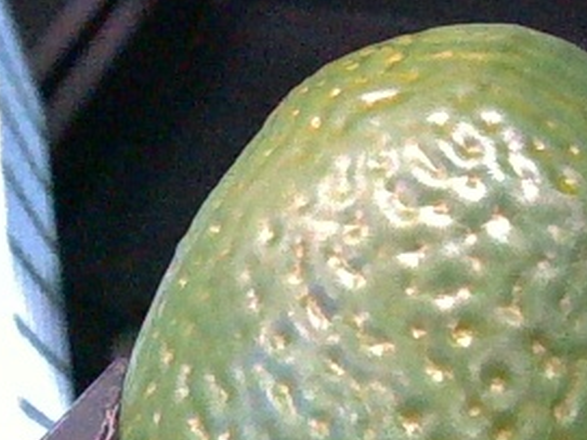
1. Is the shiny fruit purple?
No, the shiny fruit is green.
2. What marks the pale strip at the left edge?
Stripes
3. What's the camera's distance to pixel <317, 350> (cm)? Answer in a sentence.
The camera is 7.0 cm from pixel <317, 350>.
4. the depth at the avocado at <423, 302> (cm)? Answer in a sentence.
I'd say 6.9 cm.
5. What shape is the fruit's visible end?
Rounded, like a dome
